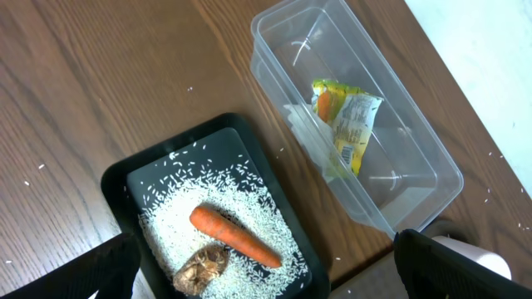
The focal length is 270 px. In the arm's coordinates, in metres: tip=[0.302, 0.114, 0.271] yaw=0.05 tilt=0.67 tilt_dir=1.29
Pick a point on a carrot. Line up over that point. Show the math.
Carrot: at (208, 220)
Going straight down, the gripper lands at: (215, 209)
Gap right in the image ~ -0.011 m
Gap up in the image ~ -0.012 m
Image right, in the arm's axes = (cos(yaw), sin(yaw)) = (cos(0.05), sin(0.05)) = (0.999, 0.050)
Image up, in the arm's axes = (-sin(yaw), cos(yaw)) = (-0.050, 0.999)
Move = gap right * image right + gap up * image up = -0.011 * (0.999, 0.050) + (-0.012) * (-0.050, 0.999) = (-0.010, -0.013) m
Target = tip + move = (0.302, 0.114) + (-0.010, -0.013) = (0.292, 0.101) m
Length of the move = sqrt((-0.010)**2 + (-0.013)**2) = 0.016 m
Lined up before moving (within 0.02 m)? 0.016 < 0.02, so yes
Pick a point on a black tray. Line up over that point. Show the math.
Black tray: at (139, 164)
Going straight down, the gripper lands at: (215, 209)
Gap right in the image ~ -0.099 m
Gap up in the image ~ 0.056 m
Image right, in the arm's axes = (cos(yaw), sin(yaw)) = (cos(0.05), sin(0.05)) = (0.999, 0.050)
Image up, in the arm's axes = (-sin(yaw), cos(yaw)) = (-0.050, 0.999)
Move = gap right * image right + gap up * image up = -0.099 * (0.999, 0.050) + 0.056 * (-0.050, 0.999) = (-0.102, 0.051) m
Target = tip + move = (0.302, 0.114) + (-0.102, 0.051) = (0.200, 0.165) m
Length of the move = sqrt((-0.102)**2 + 0.051**2) = 0.114 m
Lined up before moving (within 0.02 m)? 0.114 >= 0.02, so no
